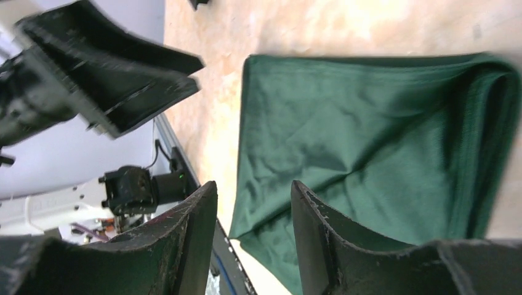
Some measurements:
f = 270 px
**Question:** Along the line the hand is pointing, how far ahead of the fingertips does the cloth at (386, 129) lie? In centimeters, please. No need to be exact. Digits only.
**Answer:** 4

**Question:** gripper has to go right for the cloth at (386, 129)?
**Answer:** Yes.

